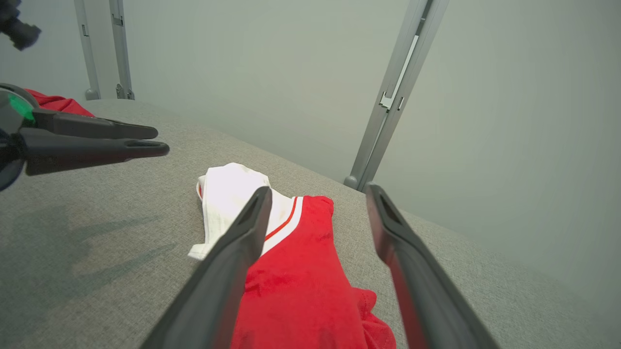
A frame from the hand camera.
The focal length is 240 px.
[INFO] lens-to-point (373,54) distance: 21.5 inches
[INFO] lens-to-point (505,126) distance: 20.0 inches
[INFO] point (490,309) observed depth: 10.3 inches
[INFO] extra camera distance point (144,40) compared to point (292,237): 18.7 inches
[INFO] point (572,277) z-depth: 22.6 inches
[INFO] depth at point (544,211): 21.3 inches
